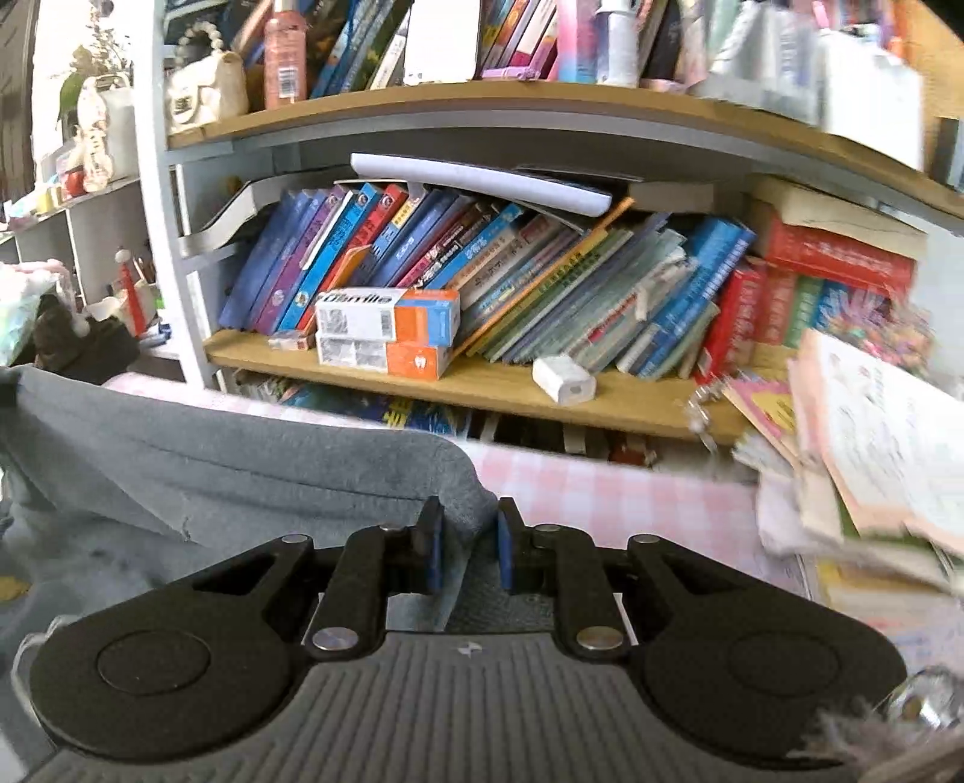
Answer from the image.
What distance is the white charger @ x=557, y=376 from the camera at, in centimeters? around 42.0 centimeters
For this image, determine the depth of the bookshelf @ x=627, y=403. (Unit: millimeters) around 428 millimeters
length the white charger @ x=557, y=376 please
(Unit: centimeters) around 6.4 centimeters
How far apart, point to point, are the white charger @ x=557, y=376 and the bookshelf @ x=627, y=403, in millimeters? around 78 millimeters
